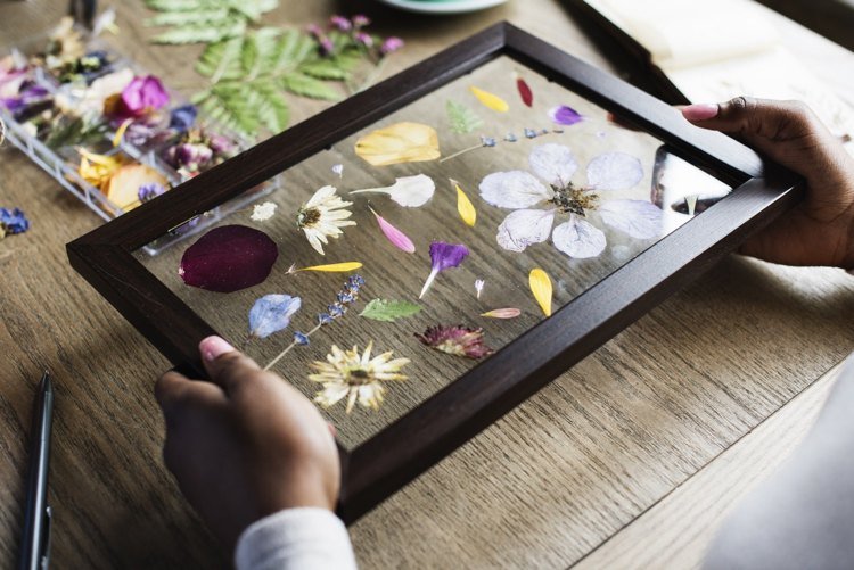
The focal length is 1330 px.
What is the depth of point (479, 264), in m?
0.608
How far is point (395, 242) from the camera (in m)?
0.616
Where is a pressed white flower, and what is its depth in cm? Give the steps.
Location: (569, 203)
Endpoints: (481, 196), (660, 209)
Size in pixels = √((660 − 481)² + (209 − 196)²) = 179 px
Real size ≈ 8.6 cm
Distance = focal length × real size / size in pixels = 1330 × 8.6 / 179 = 63.9 cm
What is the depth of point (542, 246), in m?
0.616
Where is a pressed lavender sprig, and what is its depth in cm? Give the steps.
Location: (327, 315)
Endpoints: (264, 369), (363, 279)
Size in pixels = √((363 − 264)² + (369 − 279)²) = 134 px
Real size ≈ 5.9 cm
Distance = focal length × real size / size in pixels = 1330 × 5.9 / 134 = 58.6 cm
